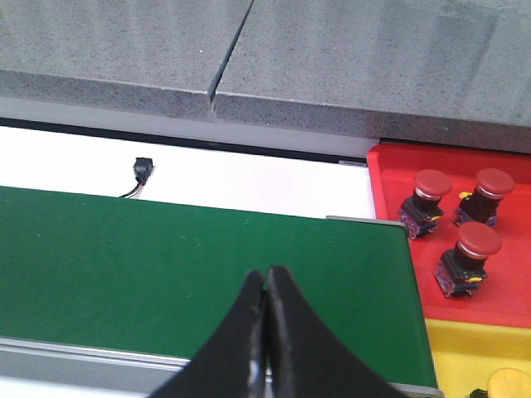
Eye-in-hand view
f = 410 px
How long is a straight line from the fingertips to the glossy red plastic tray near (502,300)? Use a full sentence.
The distance from the fingertips to the glossy red plastic tray is 38.7 cm.
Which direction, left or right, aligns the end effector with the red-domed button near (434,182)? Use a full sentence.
To reach the red-domed button near (434,182), the hand has to go right.
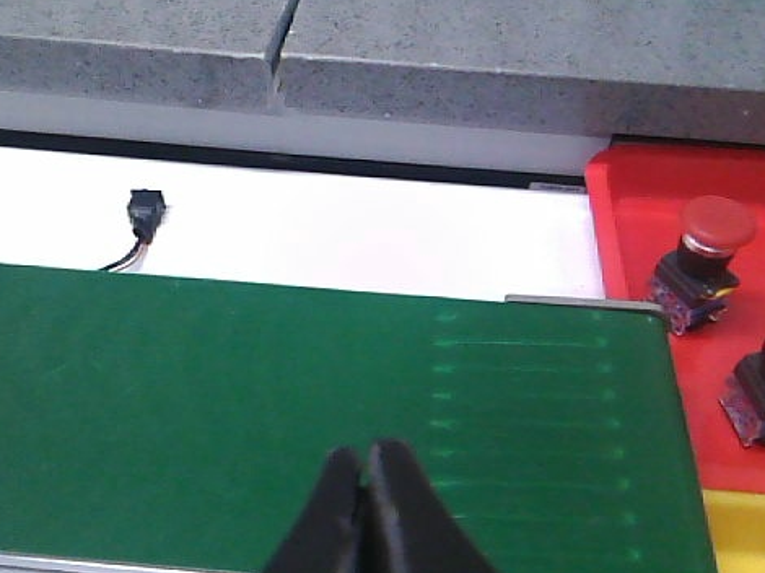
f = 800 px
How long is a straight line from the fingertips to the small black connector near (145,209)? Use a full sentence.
The distance from the fingertips to the small black connector near (145,209) is 43.5 cm.
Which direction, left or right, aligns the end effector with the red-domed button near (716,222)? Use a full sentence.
To reach the red-domed button near (716,222), the hand has to go right.
